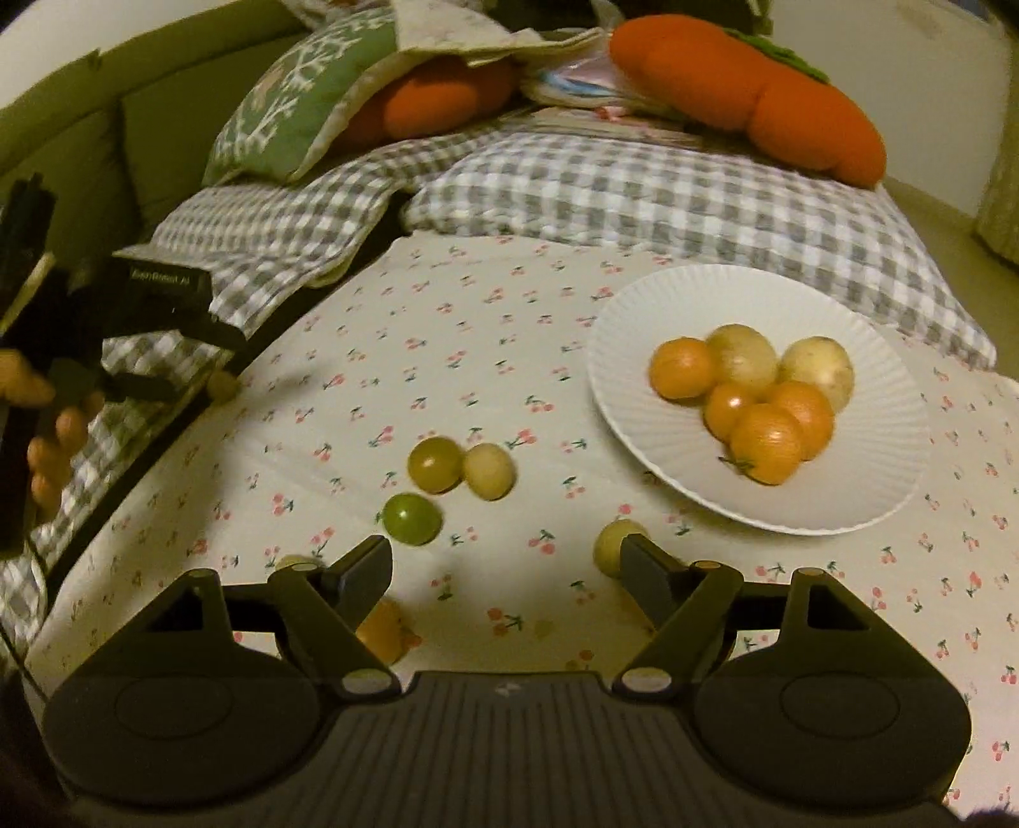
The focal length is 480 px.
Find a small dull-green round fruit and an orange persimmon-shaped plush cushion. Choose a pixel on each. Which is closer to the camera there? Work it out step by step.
Small dull-green round fruit: pixel (412, 518), depth: about 22.9 cm
Orange persimmon-shaped plush cushion: pixel (681, 58), depth: about 35.1 cm
Depths: 22.9 < 35.1
Answer: small dull-green round fruit
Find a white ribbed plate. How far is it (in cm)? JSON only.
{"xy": [868, 472], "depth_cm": 19.6}
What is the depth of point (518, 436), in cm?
28.1
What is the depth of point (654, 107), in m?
0.488
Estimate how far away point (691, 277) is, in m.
0.300
